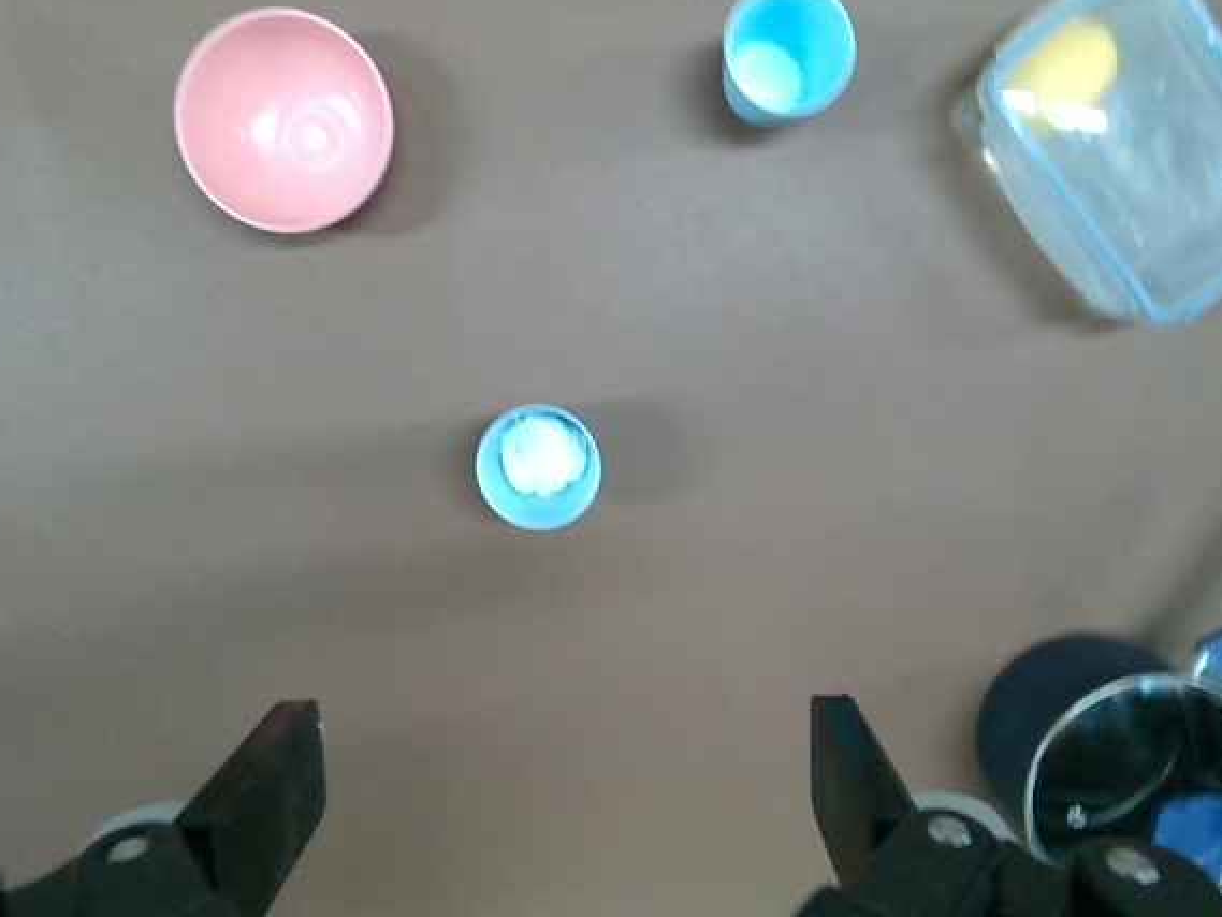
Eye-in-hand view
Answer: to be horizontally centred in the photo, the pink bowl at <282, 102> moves right.
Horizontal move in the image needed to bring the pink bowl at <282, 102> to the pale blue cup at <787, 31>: right.
